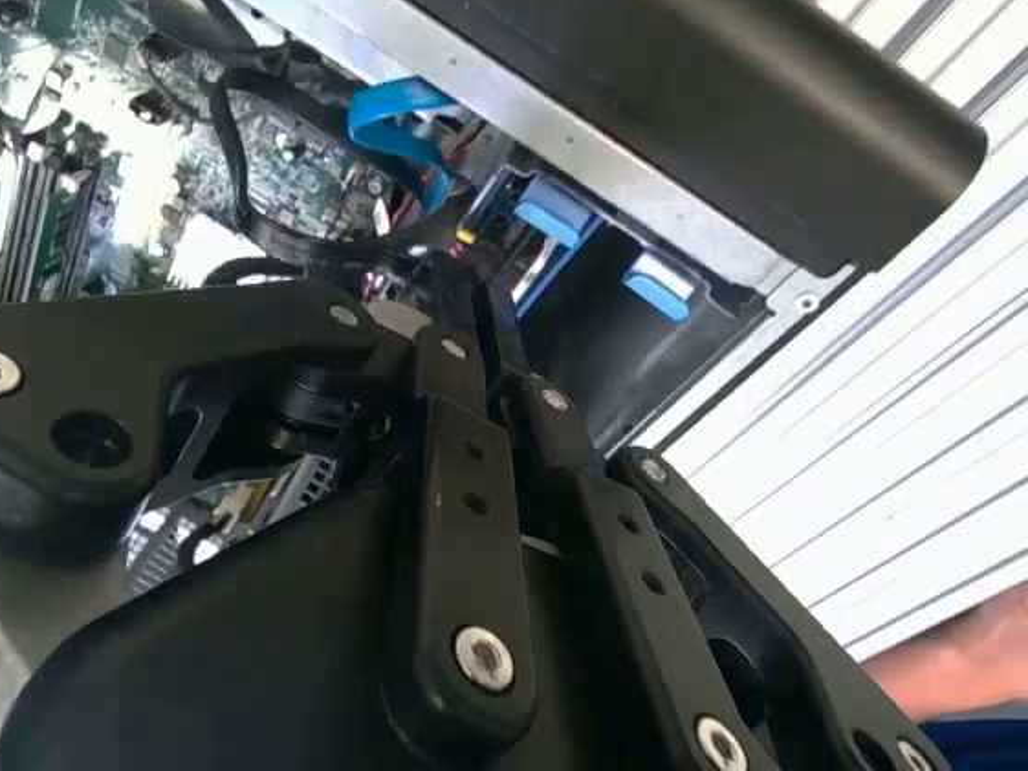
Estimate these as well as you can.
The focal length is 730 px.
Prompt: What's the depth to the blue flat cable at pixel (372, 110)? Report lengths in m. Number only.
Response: 0.162

